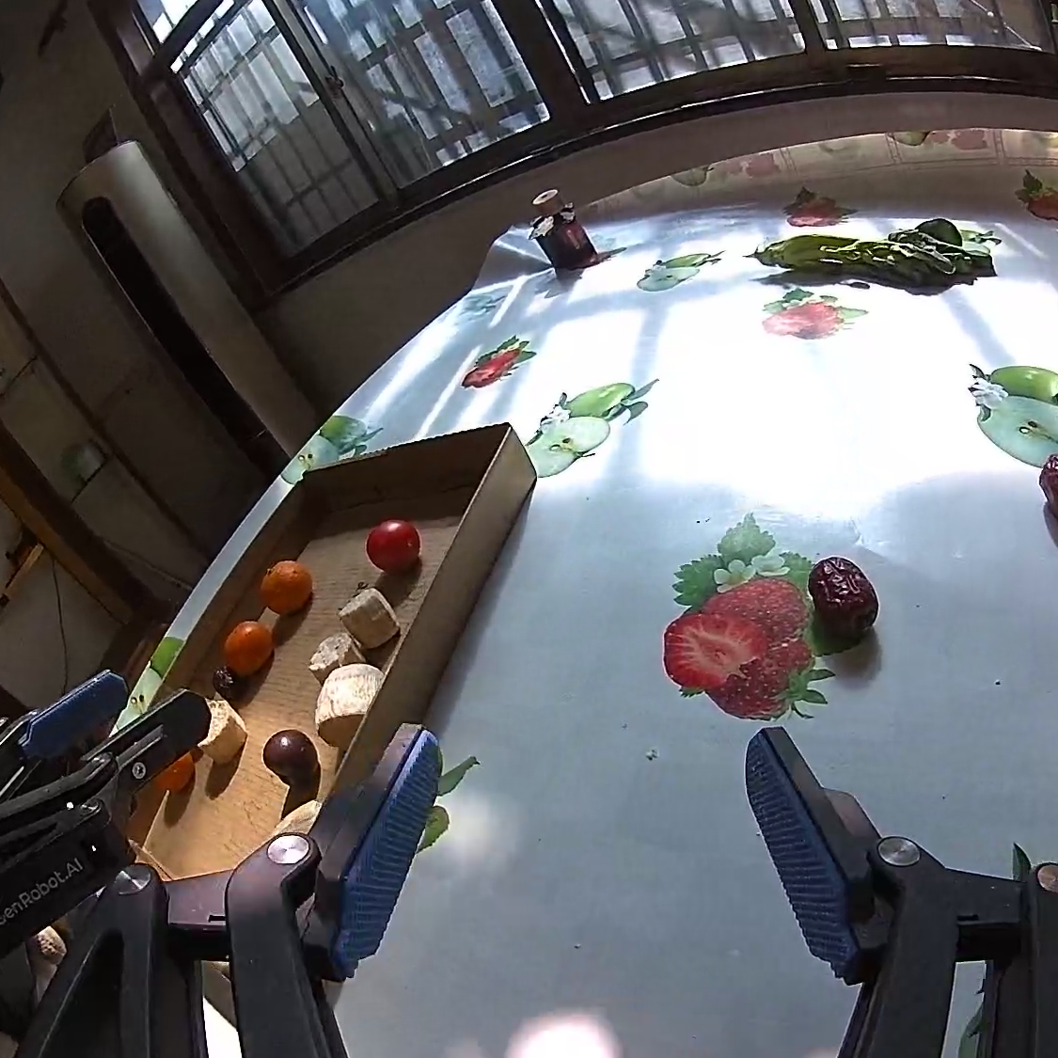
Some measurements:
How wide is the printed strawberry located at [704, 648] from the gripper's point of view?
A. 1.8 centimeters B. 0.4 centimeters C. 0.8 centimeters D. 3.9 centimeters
D. 3.9 centimeters
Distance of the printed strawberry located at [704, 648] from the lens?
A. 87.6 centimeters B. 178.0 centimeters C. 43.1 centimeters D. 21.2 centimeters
D. 21.2 centimeters
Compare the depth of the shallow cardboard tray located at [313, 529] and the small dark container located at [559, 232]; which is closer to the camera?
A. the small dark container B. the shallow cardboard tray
B. the shallow cardboard tray
